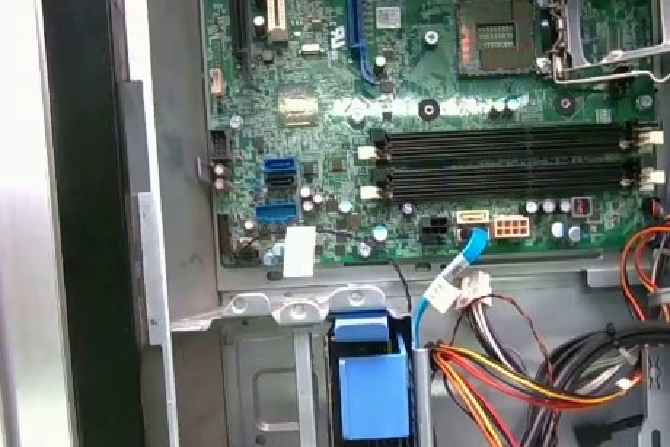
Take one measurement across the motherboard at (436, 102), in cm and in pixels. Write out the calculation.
Real size ≈ 24.4 cm
Edge pixels: (209, 106), (654, 99)
Size in pixels = √((654 − 209)² + (106 − 99)²) = 445 px
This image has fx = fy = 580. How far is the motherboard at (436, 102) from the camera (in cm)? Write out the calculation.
Depth = focal length × real size / size in pixels = 580 × 24.4 / 445 = 31.8 cm
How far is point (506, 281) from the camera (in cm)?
32.9
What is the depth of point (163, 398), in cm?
17.0
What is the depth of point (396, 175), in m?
0.309
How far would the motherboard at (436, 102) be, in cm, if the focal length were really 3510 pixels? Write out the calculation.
Depth = focal length × real size / size in pixels = 3510 × 24.4 / 445 = 192.5 cm
